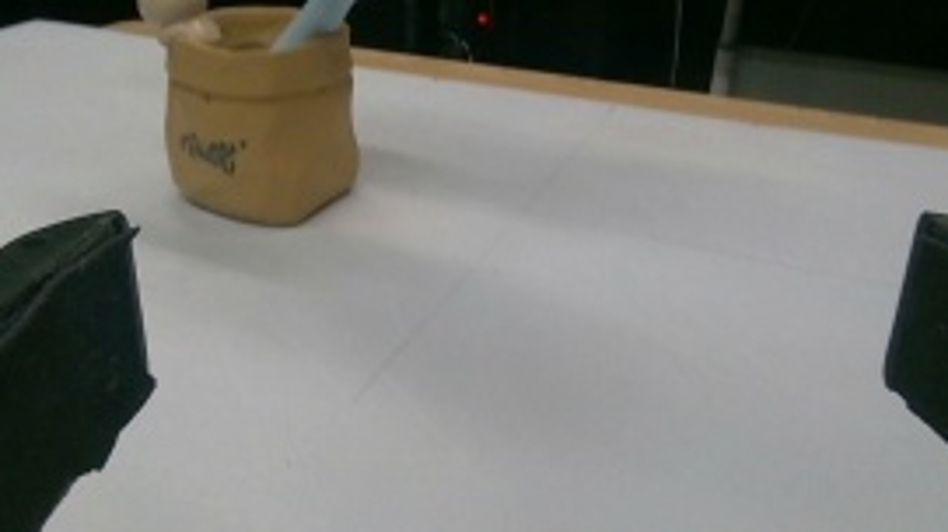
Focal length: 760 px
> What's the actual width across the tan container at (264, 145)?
Best guess: 3.0 in.
